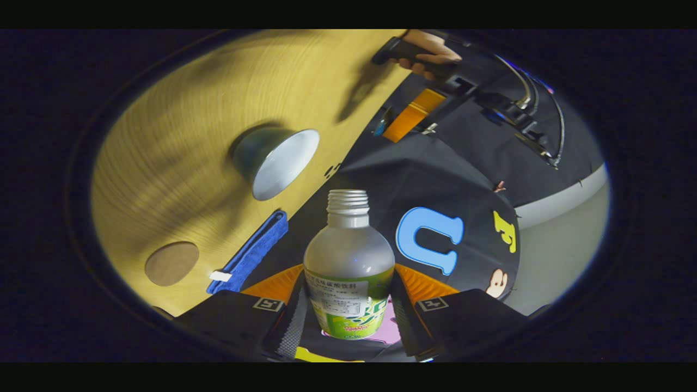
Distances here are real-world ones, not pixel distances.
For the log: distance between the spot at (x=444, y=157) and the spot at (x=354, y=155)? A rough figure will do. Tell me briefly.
~361 mm
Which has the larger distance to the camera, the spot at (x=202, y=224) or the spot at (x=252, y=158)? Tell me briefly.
The spot at (x=202, y=224), by depth.
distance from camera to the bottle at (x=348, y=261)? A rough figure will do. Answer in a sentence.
I'd estimate 95 mm.
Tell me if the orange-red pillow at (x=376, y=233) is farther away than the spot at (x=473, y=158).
I'd need a view that shows the orange-red pillow, and this one doesn't.
